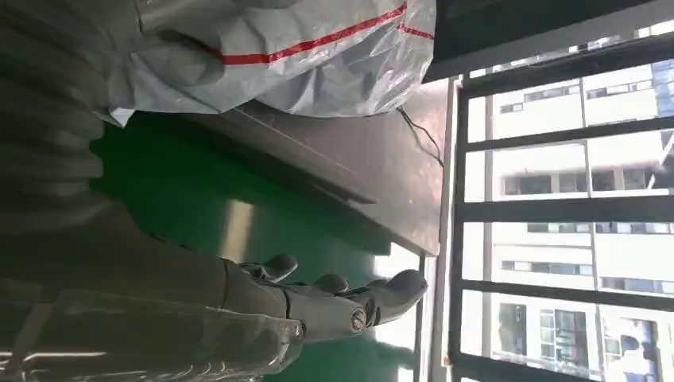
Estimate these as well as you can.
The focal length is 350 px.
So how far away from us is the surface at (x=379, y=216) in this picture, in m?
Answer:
0.506 m
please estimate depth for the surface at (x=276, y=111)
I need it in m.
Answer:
0.299 m
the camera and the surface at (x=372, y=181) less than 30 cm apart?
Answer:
no
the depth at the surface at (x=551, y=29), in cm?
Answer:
32.0 cm
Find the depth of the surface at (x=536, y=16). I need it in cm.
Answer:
33.0 cm
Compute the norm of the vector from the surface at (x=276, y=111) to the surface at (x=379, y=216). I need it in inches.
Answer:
10.2 in
